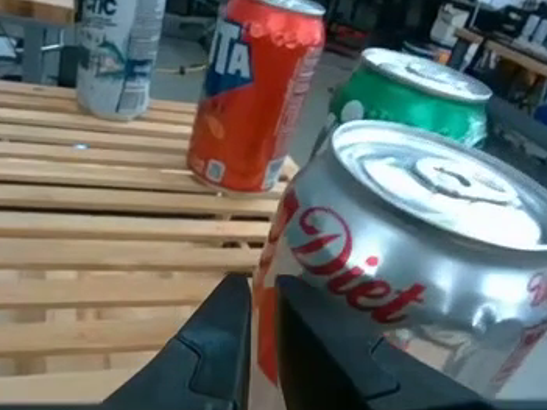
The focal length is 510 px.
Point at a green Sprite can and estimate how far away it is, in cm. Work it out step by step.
Pixel: (405, 91)
Endpoints: (332, 100), (489, 94)
Size in pixels = sqrt((489 - 332)^2 + (100 - 94)^2) = 157 px
Actual size ≈ 6.0 cm
Distance from the camera = focal length * actual size / size in pixels = 510 * 6.0 / 157 = 19.5 cm
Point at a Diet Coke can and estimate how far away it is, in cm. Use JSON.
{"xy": [426, 236], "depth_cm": 9.4}
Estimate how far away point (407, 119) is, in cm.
19.2
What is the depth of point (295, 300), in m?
0.091
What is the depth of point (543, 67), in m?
2.780
